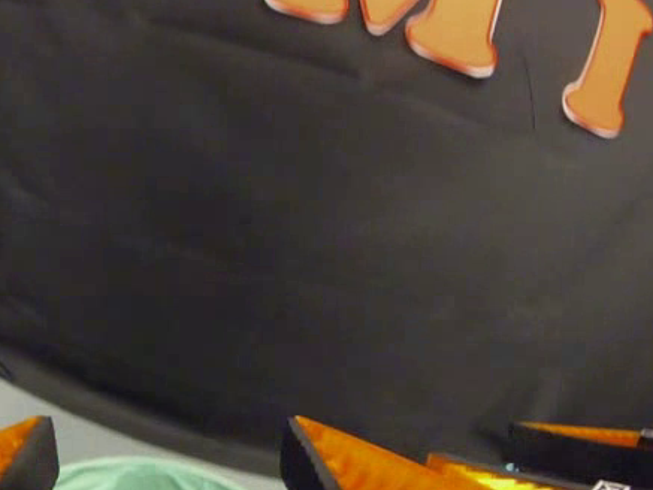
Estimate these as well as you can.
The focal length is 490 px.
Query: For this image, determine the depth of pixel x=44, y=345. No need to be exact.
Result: From the lens, pixel x=44, y=345 is about 32 in away.
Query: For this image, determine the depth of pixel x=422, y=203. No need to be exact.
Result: From the lens, pixel x=422, y=203 is about 29 in away.
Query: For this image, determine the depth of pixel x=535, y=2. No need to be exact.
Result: From the lens, pixel x=535, y=2 is about 23 in away.
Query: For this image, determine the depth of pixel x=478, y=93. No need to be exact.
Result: From the lens, pixel x=478, y=93 is about 26 in away.
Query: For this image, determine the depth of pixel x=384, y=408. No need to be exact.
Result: From the lens, pixel x=384, y=408 is about 38 in away.
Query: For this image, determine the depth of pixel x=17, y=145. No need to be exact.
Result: From the lens, pixel x=17, y=145 is about 25 in away.
